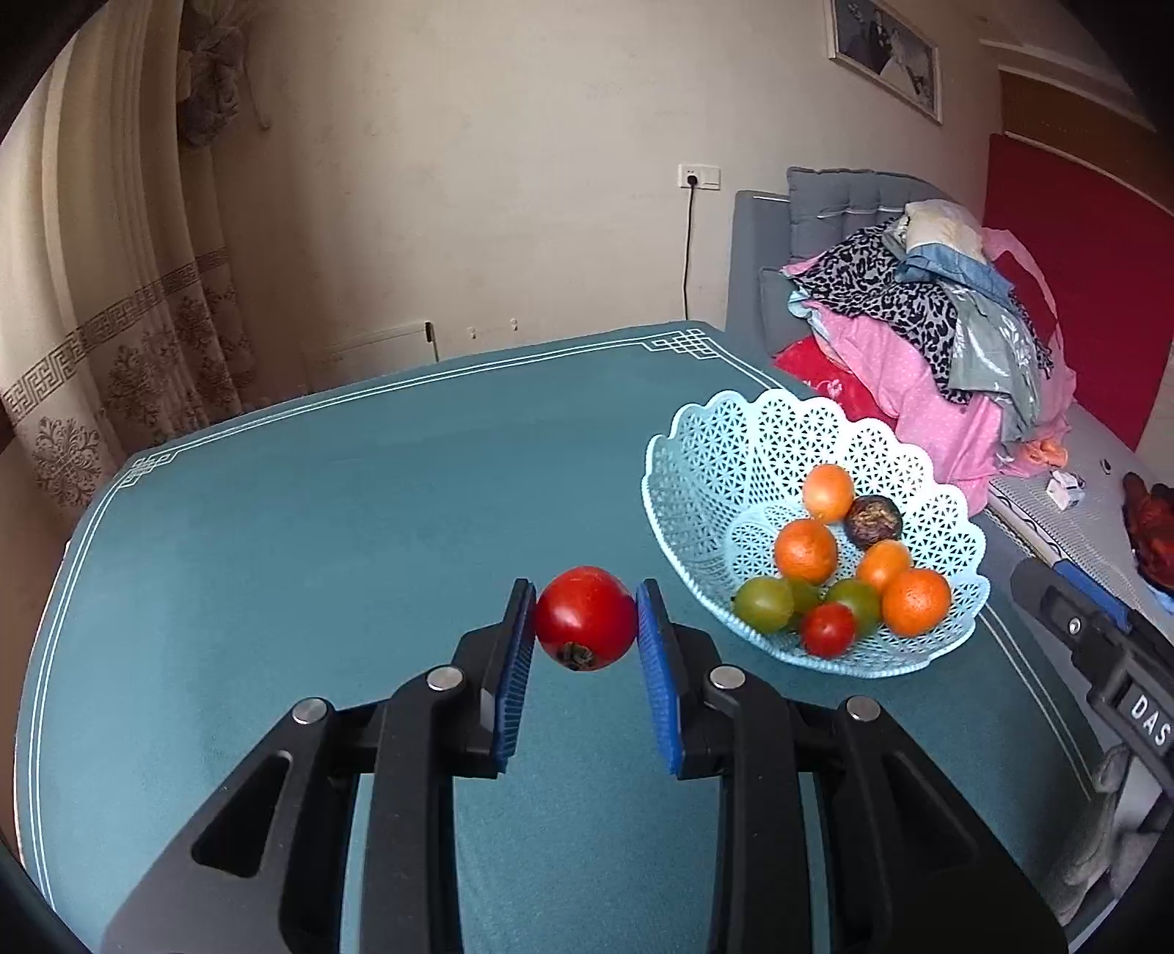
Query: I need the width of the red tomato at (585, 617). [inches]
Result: about 1.1 in
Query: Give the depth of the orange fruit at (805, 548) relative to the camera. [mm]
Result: about 221 mm
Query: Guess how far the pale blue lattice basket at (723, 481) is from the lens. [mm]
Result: about 292 mm
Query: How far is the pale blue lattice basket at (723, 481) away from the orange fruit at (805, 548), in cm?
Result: about 8.3 cm
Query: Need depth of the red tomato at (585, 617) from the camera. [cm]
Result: about 11.1 cm
